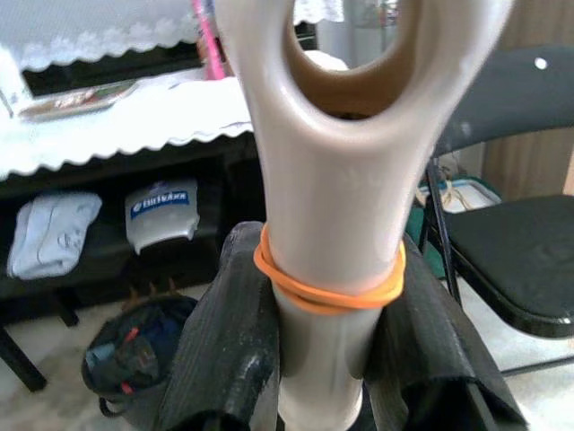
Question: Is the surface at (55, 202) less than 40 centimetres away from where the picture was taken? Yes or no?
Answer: No.

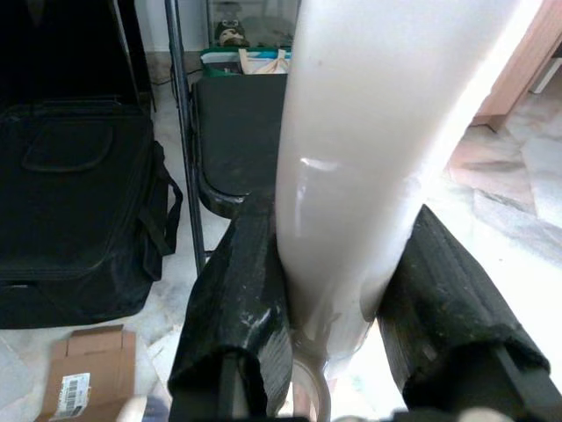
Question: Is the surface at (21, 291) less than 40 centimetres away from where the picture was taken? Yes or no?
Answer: No.

